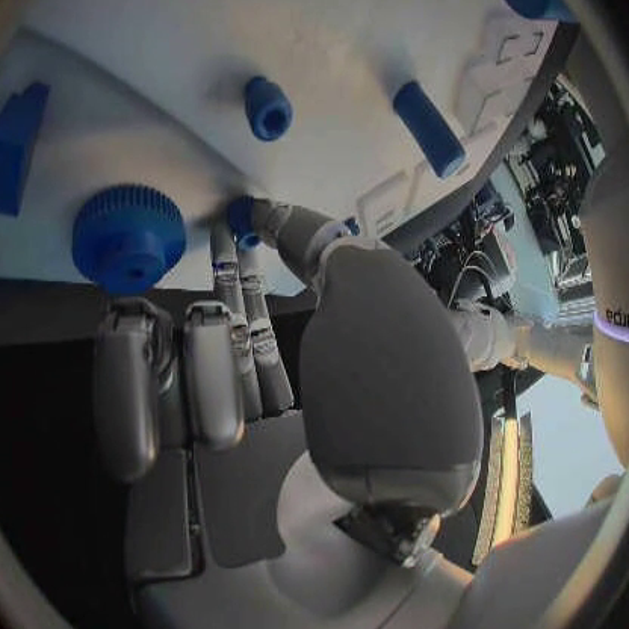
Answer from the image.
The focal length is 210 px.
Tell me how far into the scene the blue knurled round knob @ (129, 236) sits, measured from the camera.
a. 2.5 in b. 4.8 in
a
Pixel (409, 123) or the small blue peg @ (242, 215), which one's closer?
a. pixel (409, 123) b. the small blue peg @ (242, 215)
a
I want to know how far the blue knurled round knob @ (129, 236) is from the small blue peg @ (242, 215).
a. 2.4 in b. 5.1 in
a
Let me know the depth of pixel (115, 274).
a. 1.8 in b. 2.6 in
b
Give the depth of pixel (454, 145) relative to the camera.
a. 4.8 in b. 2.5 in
b
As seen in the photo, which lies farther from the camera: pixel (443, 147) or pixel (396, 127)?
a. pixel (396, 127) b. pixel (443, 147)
a
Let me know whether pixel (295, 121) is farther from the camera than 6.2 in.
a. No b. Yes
a
